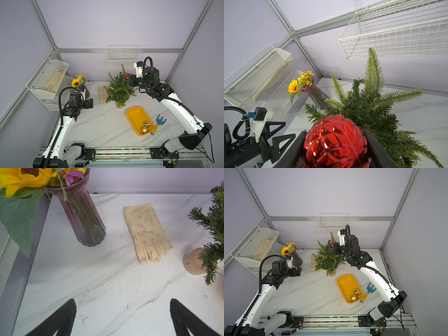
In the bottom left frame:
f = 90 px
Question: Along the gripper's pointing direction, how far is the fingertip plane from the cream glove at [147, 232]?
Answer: 0.300 meters

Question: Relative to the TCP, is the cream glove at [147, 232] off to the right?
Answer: yes

